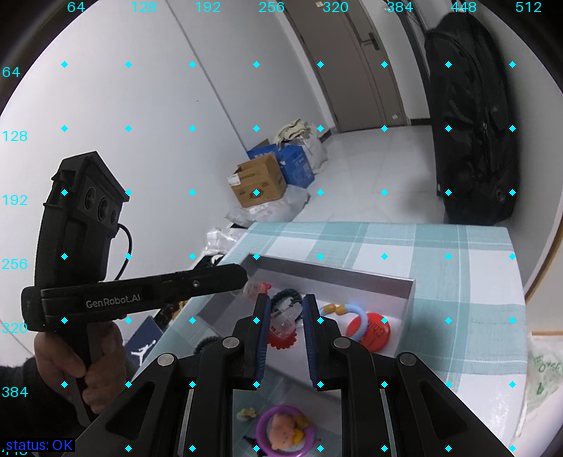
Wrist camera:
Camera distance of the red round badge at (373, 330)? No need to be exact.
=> 172 mm
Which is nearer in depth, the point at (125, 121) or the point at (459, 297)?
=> The point at (459, 297)
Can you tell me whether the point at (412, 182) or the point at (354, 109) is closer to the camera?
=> The point at (412, 182)
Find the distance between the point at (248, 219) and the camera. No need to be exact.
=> 1167 mm
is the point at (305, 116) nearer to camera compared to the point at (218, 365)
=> Nope
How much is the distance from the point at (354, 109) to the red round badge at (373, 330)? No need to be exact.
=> 2461 mm
